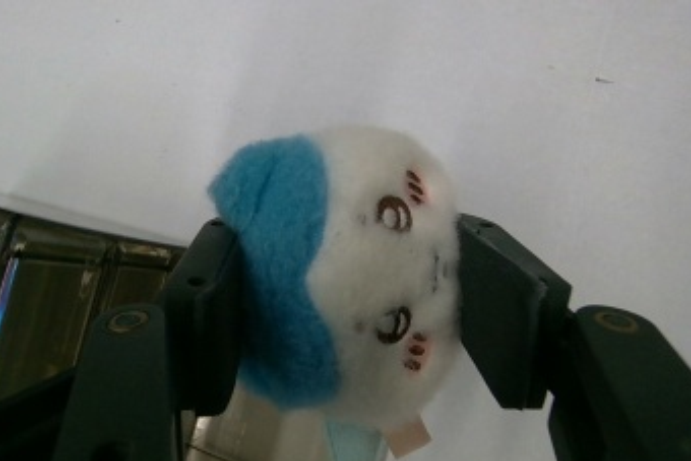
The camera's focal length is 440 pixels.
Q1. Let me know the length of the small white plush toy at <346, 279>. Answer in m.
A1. 0.071

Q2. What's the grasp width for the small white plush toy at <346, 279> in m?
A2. 0.039

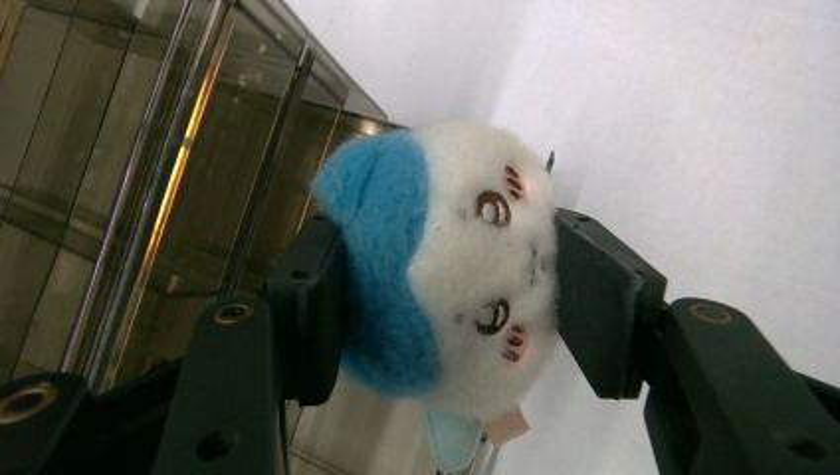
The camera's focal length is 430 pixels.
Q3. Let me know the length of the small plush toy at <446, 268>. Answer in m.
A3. 0.069

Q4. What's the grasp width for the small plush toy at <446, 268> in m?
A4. 0.040

